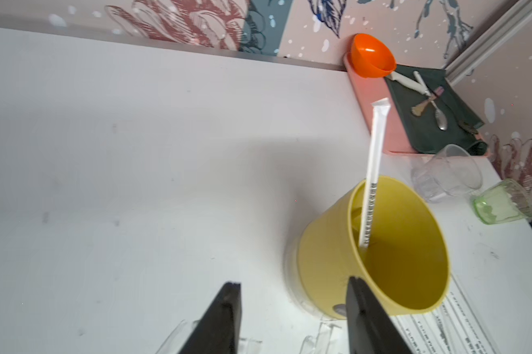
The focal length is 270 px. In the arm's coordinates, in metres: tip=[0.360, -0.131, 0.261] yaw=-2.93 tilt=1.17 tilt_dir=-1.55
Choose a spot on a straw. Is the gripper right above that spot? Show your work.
Straw: pixel (382, 106)
Where the gripper would land: (195, 337)
Error right in the picture ≈ 0.092 m
Error up in the picture ≈ 0.140 m
Picture right, in the arm's axes = (cos(yaw), sin(yaw)) = (cos(-2.93), sin(-2.93)) = (-0.978, -0.210)
Picture up, in the arm's axes = (-sin(yaw), cos(yaw)) = (0.210, -0.978)
Move = error right × picture right + error up × picture up = 0.092 × (-0.978, -0.210) + 0.140 × (0.210, -0.978) = (-0.061, -0.156) m
New position = tip + move = (0.360, -0.131) + (-0.061, -0.156) = (0.299, -0.287) m
Distance to move = √((-0.061)² + (-0.156)²) = 0.168 m
Lined up (within 0.02 m)? 0.168 ≥ 0.02, so no
